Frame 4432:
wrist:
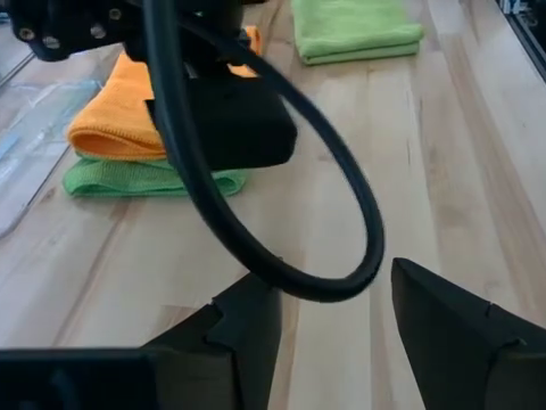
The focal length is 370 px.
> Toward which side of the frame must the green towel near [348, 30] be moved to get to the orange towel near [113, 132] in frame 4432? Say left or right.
Left
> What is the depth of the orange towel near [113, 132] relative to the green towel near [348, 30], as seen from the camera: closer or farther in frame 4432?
Closer
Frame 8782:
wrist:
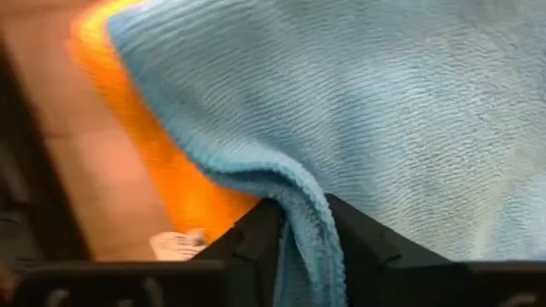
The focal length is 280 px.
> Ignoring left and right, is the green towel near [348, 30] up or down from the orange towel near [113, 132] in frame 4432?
Up
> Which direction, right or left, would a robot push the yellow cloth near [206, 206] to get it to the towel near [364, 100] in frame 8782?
Right
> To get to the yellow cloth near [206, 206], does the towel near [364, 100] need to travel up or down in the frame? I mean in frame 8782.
Down
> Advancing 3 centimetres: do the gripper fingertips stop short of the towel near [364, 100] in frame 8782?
No
